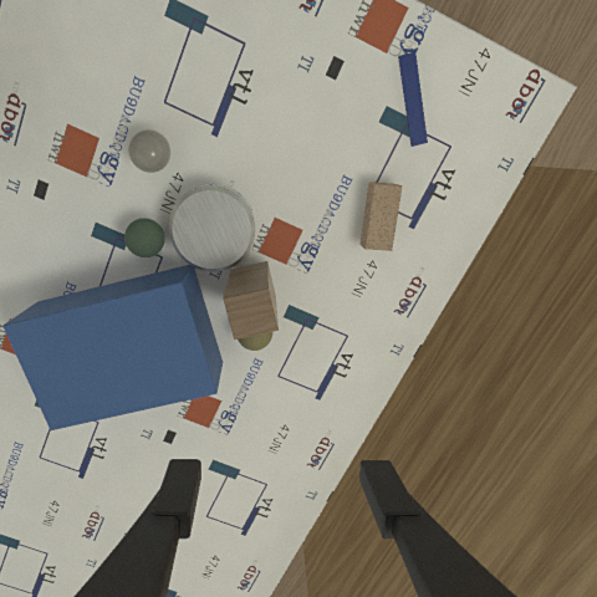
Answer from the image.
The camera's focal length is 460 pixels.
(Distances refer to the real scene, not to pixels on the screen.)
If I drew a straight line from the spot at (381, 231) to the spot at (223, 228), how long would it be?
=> 15.7 centimeters
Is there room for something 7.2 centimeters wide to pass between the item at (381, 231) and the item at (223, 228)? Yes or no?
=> yes
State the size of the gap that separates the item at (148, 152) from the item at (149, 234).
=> 4.5 centimeters
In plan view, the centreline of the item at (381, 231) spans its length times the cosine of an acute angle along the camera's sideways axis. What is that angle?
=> 85°
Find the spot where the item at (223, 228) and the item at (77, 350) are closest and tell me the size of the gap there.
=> 0.6 centimeters
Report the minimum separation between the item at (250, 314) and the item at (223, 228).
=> 0.7 centimeters
